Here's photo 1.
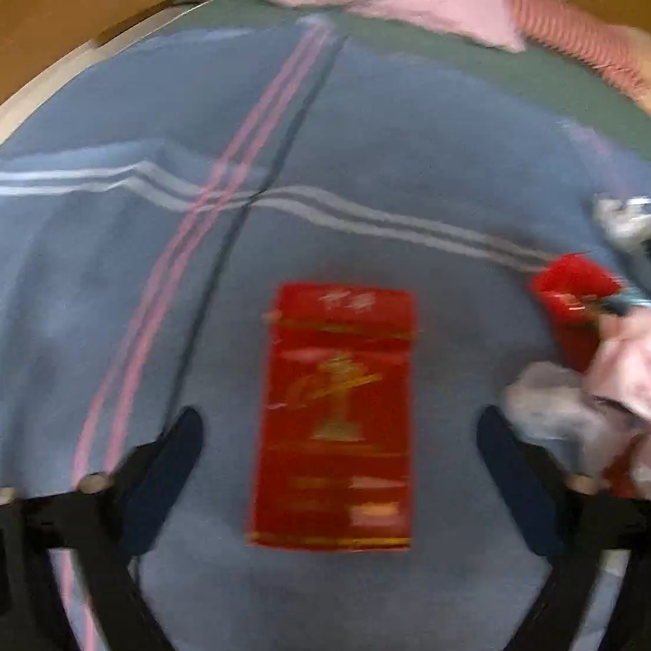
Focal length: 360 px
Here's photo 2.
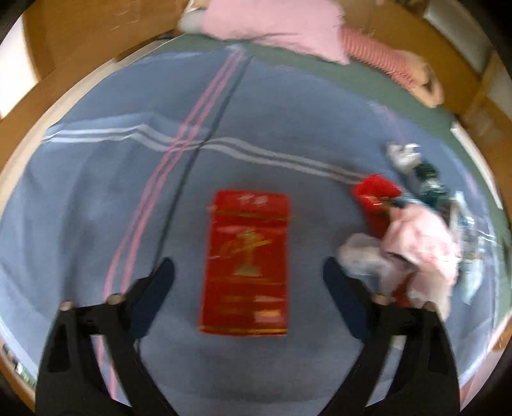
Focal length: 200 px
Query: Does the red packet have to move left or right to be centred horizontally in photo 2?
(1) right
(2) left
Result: (2)
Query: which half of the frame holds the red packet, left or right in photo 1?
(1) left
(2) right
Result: (2)
